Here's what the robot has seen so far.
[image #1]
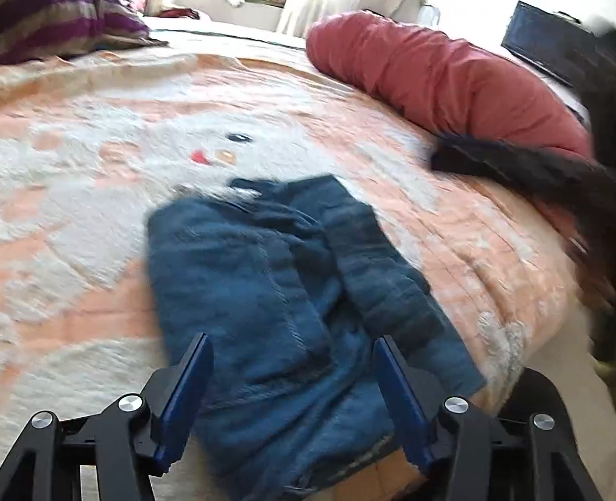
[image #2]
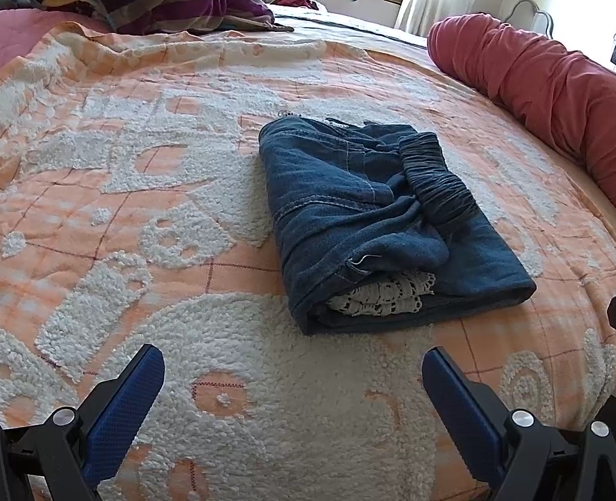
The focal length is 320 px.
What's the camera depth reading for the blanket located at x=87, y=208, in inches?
7.9
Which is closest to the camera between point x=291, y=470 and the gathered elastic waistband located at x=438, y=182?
point x=291, y=470
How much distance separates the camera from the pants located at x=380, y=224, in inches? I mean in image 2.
6.3
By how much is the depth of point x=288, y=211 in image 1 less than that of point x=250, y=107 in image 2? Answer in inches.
5.8
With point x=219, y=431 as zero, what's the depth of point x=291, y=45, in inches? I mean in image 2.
16.4
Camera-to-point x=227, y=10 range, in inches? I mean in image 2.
25.6
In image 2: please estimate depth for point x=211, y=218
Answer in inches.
8.5
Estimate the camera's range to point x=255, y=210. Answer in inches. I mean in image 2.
9.2
